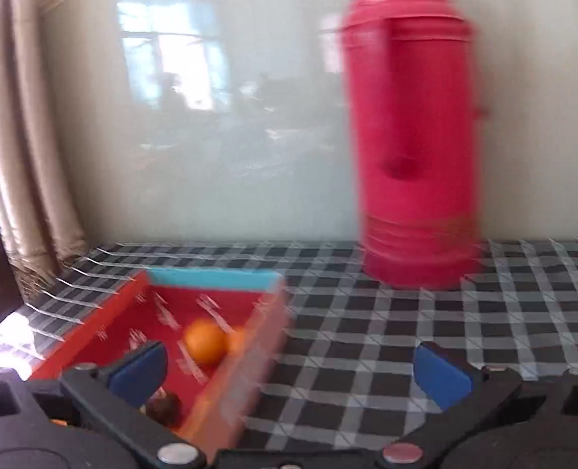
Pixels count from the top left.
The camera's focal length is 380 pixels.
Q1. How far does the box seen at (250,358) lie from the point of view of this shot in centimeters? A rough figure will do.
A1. around 28 centimetres

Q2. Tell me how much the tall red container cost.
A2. I can't tell its price from the photo.

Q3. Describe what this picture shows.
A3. A gripper with two blue-padded fingers is over a table with a black-and-white checked cloth, where an open red box holding round orange items sits to the left and a tall red container stands near the pale wall behind.

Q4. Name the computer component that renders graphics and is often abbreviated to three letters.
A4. The GPU, or graphics processing unit.

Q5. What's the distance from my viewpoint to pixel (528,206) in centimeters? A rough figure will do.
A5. around 45 centimetres

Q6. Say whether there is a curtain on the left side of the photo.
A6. Yes, there is.

